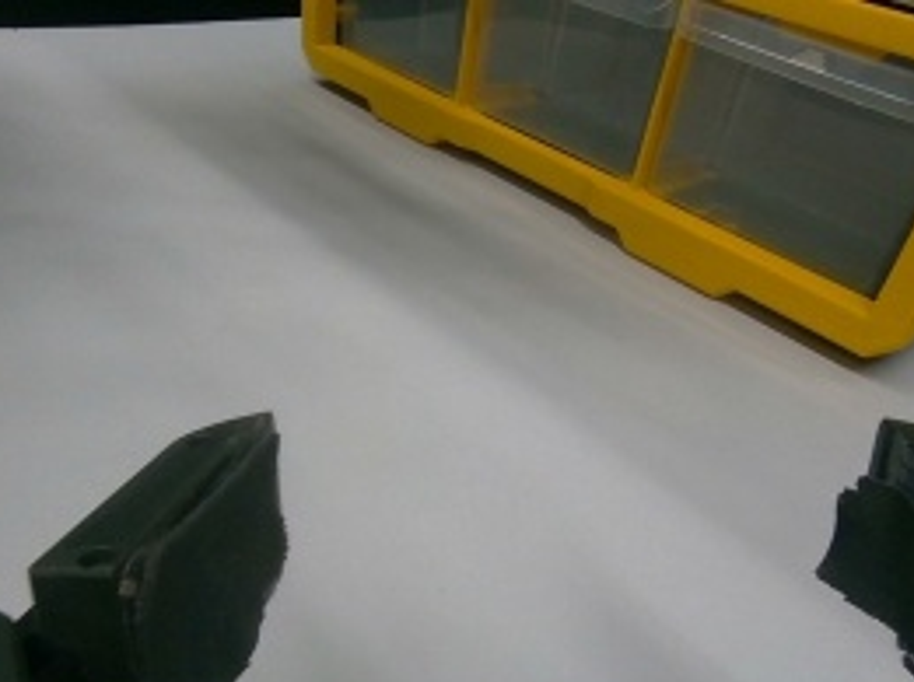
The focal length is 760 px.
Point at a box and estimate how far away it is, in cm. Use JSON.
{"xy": [817, 131], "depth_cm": 28.6}
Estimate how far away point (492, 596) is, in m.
0.191
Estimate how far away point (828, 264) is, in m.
0.302
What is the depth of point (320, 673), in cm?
16.9
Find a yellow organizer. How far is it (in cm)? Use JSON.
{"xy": [768, 131], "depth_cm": 30.0}
